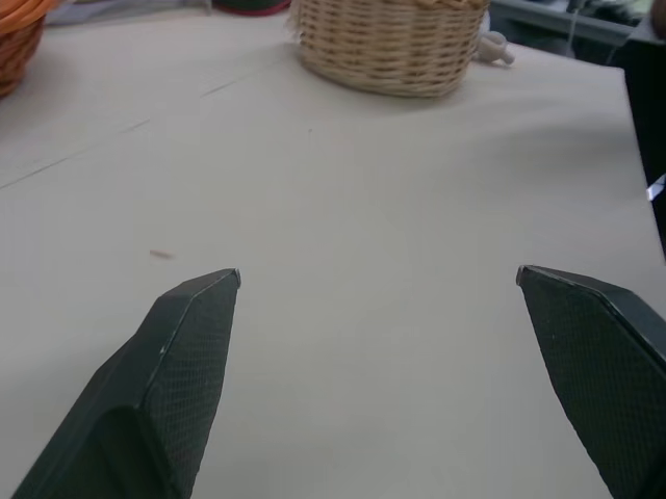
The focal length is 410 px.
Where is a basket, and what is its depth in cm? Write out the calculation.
Position in the image: (393, 47)
Edges: (300, 48), (475, 48)
Span in the image = 475 - 300 = 175 px
Physical span ≈ 17.6 cm
Distance from the camera = focal length × physical span / span in the image = 410 × 17.6 / 175 = 41.2 cm
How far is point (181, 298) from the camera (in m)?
0.07
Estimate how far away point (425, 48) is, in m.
0.39
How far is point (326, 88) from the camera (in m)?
0.40
